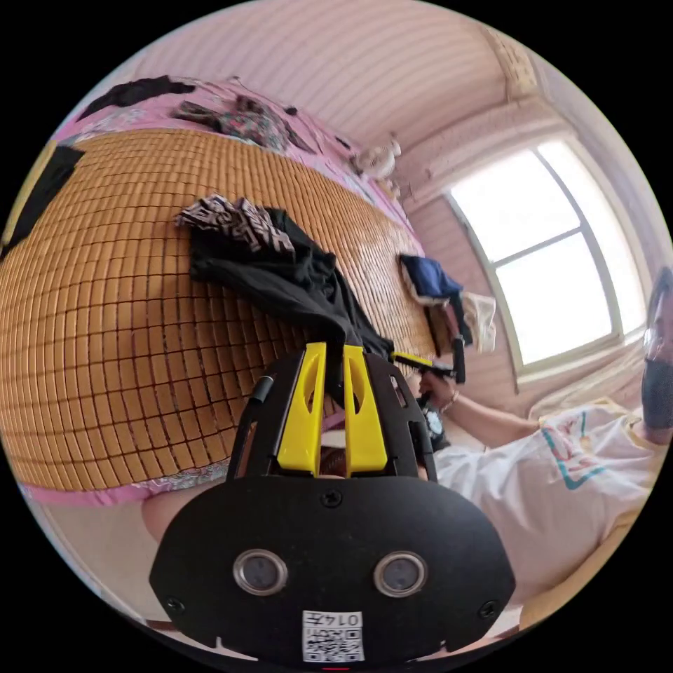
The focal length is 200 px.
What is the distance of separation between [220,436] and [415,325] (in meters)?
0.719

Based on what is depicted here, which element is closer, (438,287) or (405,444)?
(405,444)

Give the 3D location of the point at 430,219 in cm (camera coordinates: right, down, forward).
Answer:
(87.3, -119.6, 157.6)

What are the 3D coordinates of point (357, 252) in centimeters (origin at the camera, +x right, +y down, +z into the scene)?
(5.4, -28.8, 58.8)

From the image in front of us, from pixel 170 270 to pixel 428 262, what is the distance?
0.958m

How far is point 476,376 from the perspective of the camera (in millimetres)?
1506

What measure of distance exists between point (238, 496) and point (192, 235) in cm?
36.4

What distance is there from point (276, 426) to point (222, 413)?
0.211m

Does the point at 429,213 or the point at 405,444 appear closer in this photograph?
the point at 405,444

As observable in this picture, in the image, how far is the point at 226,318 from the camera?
10.36 inches

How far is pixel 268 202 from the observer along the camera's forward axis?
0.386 meters

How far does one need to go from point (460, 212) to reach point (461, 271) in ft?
1.955

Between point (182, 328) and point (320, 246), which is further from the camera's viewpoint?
point (320, 246)

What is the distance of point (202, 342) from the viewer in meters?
0.231

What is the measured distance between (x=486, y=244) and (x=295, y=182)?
1841mm

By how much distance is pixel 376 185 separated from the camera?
106.6cm

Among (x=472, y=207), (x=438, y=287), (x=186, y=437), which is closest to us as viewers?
(x=186, y=437)

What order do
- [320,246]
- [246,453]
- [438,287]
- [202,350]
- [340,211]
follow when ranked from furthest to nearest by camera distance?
[438,287], [340,211], [320,246], [202,350], [246,453]

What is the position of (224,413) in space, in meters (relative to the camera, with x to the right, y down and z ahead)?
(-0.154, 0.093, 0.228)

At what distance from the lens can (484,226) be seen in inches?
54.73

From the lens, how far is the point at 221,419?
223 mm

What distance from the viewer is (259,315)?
0.992ft

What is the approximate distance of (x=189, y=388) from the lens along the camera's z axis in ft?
0.671
